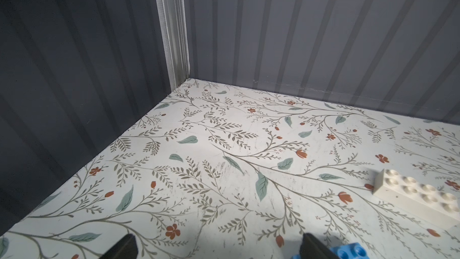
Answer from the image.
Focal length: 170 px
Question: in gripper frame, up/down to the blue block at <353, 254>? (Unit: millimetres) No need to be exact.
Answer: down 53 millimeters

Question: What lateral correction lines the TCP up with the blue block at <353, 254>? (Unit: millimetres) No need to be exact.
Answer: right 114 millimeters

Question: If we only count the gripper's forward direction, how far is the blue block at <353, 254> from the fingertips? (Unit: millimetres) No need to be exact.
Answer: about 26 millimeters

